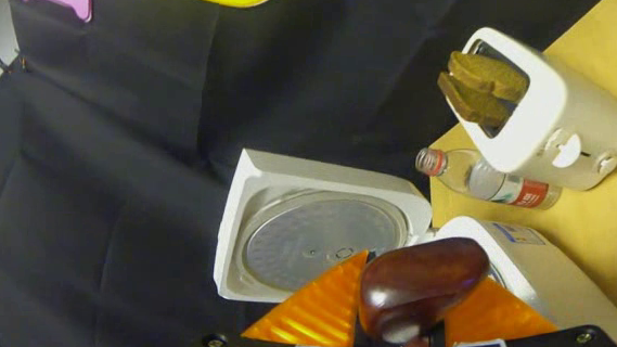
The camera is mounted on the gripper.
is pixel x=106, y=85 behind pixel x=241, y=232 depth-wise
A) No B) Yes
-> B
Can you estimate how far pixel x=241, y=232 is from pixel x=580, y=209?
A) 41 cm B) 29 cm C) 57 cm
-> A
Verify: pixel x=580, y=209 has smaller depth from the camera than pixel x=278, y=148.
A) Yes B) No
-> A
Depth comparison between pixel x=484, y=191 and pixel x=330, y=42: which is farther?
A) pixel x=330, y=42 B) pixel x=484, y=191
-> A
